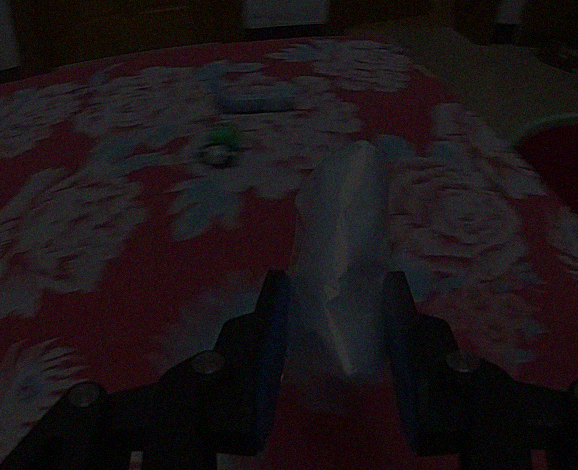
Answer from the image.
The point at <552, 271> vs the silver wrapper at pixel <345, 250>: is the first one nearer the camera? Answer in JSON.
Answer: {"answer": false}
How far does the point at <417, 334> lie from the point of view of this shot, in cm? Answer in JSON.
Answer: {"answer_cm": 8.5}
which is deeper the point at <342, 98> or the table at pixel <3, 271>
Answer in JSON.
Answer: {"answer": "point at <342, 98>"}
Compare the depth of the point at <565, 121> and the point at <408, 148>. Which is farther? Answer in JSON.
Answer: {"answer": "point at <565, 121>"}
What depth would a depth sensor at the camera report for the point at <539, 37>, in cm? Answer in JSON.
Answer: {"answer_cm": 189.4}
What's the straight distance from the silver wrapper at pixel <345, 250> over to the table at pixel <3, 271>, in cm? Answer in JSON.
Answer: {"answer_cm": 22.7}
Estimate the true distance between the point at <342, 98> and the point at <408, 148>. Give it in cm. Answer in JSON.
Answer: {"answer_cm": 9.1}
